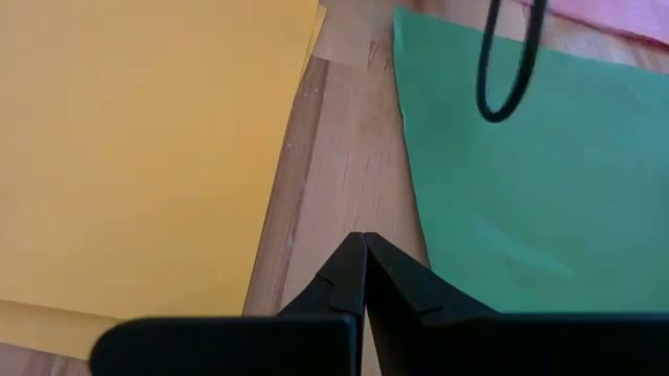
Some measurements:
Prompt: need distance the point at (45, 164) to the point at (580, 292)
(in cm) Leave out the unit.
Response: 26.8

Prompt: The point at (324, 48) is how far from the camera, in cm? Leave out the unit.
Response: 21.5

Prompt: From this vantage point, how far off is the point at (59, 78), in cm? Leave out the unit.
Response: 16.0

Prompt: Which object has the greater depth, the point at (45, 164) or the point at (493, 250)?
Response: point at (493, 250)

